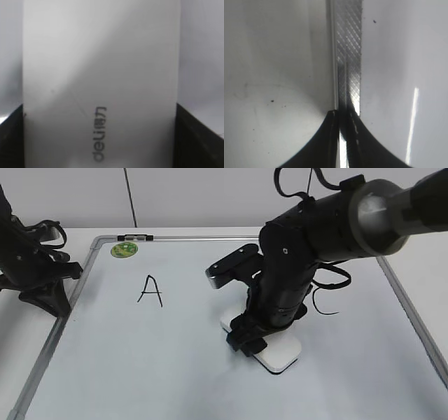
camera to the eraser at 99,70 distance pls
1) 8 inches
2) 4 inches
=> 2)
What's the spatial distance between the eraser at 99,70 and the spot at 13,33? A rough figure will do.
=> 2 inches
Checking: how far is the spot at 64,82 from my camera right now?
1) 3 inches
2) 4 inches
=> 2)
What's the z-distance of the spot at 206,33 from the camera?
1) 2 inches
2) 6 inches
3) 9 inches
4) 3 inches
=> 2)
